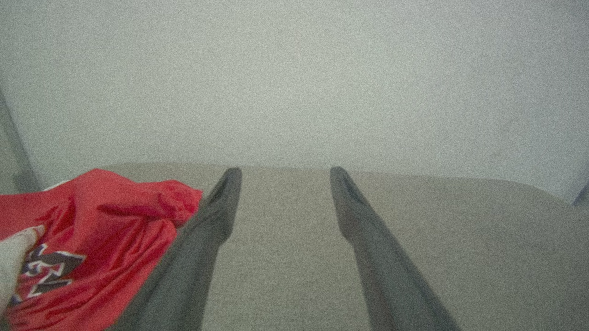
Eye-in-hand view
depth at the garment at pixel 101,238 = 205 millimeters.
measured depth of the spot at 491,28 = 559 millimeters.
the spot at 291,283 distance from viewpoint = 238 millimeters.
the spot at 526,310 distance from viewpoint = 231 millimeters.
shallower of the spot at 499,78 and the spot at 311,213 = The spot at 311,213.
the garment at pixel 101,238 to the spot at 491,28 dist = 886 millimeters.
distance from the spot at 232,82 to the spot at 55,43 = 419 millimeters.
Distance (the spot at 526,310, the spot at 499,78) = 639 millimeters.
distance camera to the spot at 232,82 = 564 millimeters.
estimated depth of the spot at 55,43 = 495 millimeters.
